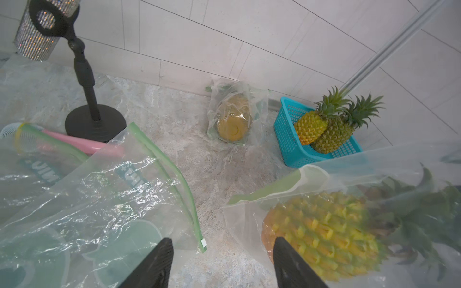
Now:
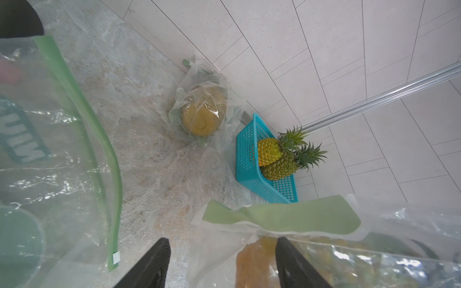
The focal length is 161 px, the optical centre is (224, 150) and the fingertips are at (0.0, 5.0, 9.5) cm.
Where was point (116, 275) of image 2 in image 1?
[208, 256]
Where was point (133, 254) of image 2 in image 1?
[215, 241]
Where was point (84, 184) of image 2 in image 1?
[170, 194]
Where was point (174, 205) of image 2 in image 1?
[234, 201]
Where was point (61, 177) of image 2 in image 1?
[157, 194]
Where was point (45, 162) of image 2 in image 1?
[148, 186]
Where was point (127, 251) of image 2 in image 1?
[210, 239]
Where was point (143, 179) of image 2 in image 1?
[205, 188]
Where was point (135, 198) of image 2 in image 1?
[204, 202]
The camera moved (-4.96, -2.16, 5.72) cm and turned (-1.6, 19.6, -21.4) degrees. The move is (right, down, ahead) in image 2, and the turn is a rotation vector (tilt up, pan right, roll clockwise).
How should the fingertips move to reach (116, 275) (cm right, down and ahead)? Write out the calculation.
In image 1: (208, 256)
Lens distortion: small
With the camera's turn undone = (208, 256) rotated by (1.6, -19.6, 21.4) degrees = (106, 239)
Disparity in y = 239 - 275 = -36 px
Pixels from centre = 239 - 150 = 89 px
Depth = (focal length * move down - pixels from centre * move ahead) / disparity = (161 * (-2.16) - 89 * 5.72) / (-36) = (-347.76 - 509.08) / (-36) = -856.84 / (-36) = 23.8 cm
Right of the camera: about -15.9 cm
Down from the camera: about 17.3 cm
Offset = (right, down, depth) - fingertips = (-15.9, 17.3, 23.8) - (0.0, 5.0, 9.5) = (-15.9, 12.3, 14.3) cm
Is that point where the fingertips would close? no
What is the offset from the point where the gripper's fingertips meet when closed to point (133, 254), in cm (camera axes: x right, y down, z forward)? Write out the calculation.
In image 1: (215, 241)
Lens distortion: small
With the camera's turn undone = (215, 241) rotated by (1.6, -19.6, 21.4) degrees = (121, 224)
Disparity in y = 224 - 254 = -30 px
Pixels from centre = 224 - 150 = 74 px
Depth = (focal length * move down - pixels from centre * move ahead) / disparity = (161 * (-2.16) - 74 * 5.72) / (-30) = (-347.76 - 423.28) / (-30) = -771.04 / (-30) = 25.7 cm
Right of the camera: about -14.5 cm
Down from the camera: about 15.5 cm
Offset = (right, down, depth) - fingertips = (-14.5, 15.5, 25.7) - (0.0, 5.0, 9.5) = (-14.5, 10.5, 16.2) cm
Is that point where the fingertips would close? no
